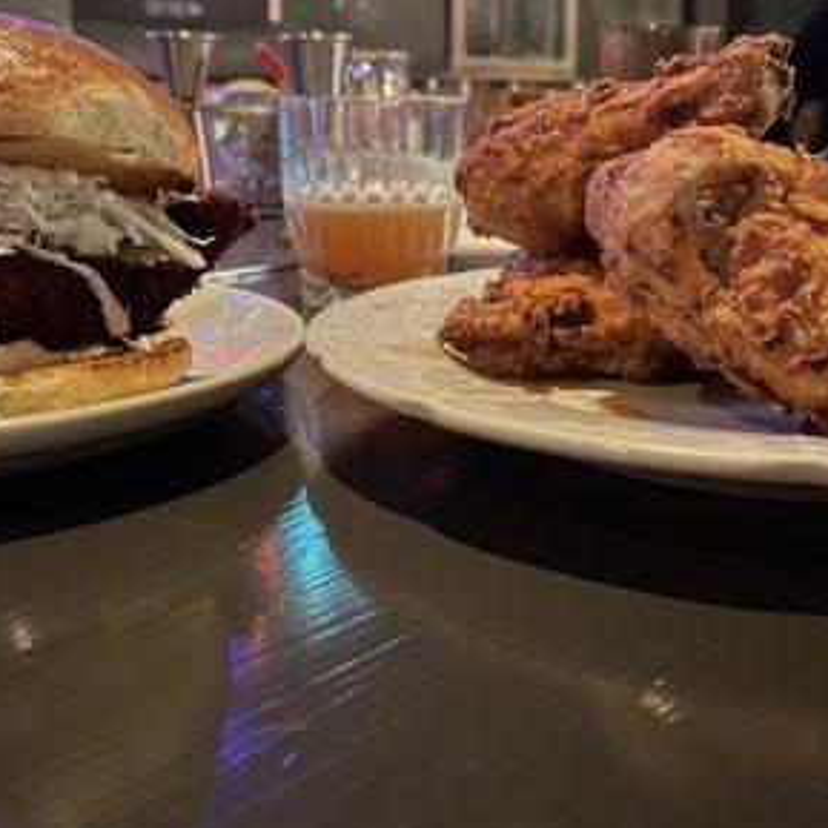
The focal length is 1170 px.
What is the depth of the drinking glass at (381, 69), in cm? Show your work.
Edges: (345, 72), (409, 72)
Real size ≈ 4.7 cm
Size in the image = 409 − 345 = 64 px
Depth = focal length × real size / size in the image = 1170 × 4.7 / 64 = 85.9 cm
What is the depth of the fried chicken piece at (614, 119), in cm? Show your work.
Edges: (470, 227), (786, 38)
Real size ≈ 10.5 cm
Size in the image = √((786 − 470)² + (227 − 38)²) = 368 px
Depth = focal length × real size / size in the image = 1170 × 10.5 / 368 = 33.4 cm
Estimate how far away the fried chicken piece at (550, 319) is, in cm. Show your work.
Edges: (442, 347), (677, 348)
Real size ≈ 5.7 cm
Size in the image = √((677 − 442)² + (348 − 347)²) = 235 px
Depth = focal length × real size / size in the image = 1170 × 5.7 / 235 = 28.4 cm
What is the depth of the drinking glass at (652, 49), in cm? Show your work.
Edges: (598, 44), (721, 44)
Real size ≈ 6.4 cm
Size in the image = 721 − 598 = 123 px
Depth = focal length × real size / size in the image = 1170 × 6.4 / 123 = 60.9 cm
